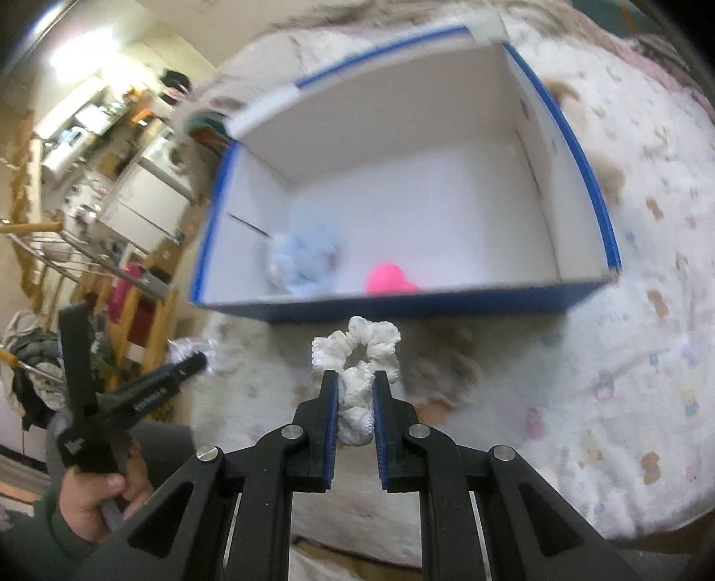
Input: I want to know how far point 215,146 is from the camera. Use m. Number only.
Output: 0.538
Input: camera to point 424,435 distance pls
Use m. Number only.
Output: 0.075
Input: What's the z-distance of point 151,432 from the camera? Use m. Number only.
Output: 0.317
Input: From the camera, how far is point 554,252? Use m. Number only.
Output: 0.191
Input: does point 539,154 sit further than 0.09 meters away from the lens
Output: yes
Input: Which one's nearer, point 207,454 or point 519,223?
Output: point 207,454
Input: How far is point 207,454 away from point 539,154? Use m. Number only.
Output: 0.323
